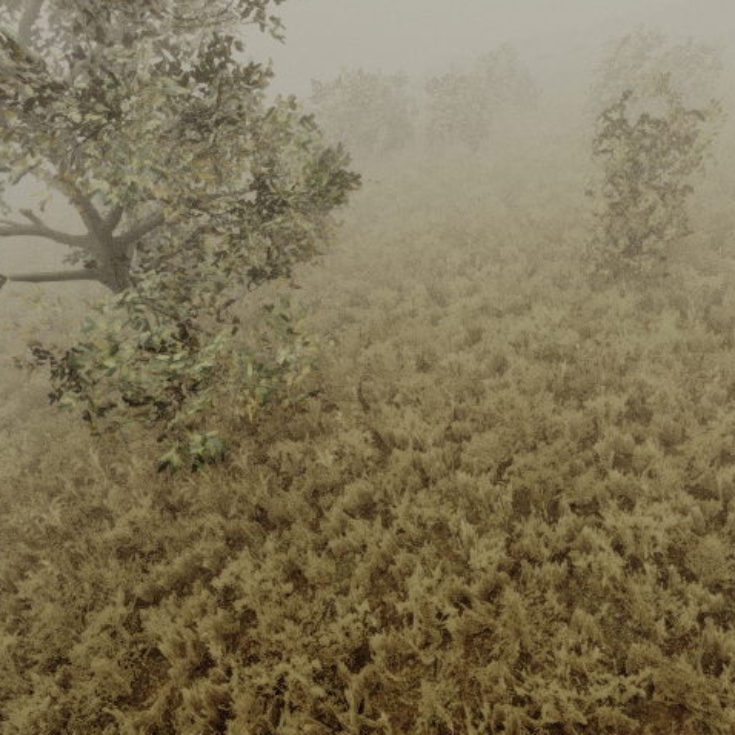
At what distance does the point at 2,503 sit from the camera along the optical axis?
7791mm

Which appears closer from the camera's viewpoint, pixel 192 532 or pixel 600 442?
pixel 600 442

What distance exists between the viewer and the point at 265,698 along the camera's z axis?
4523 millimetres

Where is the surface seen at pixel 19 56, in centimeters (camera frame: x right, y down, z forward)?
(-265, -239, 375)

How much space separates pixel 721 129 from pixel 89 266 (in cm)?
1524

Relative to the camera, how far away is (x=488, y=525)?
18.1 ft

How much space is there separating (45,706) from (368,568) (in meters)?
3.20

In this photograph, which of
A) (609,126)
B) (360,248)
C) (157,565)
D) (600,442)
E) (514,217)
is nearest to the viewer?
(600,442)

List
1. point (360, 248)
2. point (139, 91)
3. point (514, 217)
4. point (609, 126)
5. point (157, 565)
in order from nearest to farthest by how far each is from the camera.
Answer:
point (139, 91)
point (157, 565)
point (609, 126)
point (514, 217)
point (360, 248)

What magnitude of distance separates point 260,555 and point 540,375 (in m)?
4.25

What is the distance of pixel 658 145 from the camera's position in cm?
678

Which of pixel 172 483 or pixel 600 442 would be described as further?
pixel 172 483

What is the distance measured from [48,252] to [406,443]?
734 inches

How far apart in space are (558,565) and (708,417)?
2.70 m

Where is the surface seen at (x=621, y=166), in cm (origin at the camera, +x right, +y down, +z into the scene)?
(369, -291, 669)

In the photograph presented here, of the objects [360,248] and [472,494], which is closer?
[472,494]

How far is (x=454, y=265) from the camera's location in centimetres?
1010

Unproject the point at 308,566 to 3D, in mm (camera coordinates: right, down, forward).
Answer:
(-620, 2132, 5569)

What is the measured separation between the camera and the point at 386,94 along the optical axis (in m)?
21.1

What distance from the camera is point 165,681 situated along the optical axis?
17.1ft

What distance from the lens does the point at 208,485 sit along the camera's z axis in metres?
6.18

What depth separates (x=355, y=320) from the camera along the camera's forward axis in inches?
391

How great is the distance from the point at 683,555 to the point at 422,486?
2817mm
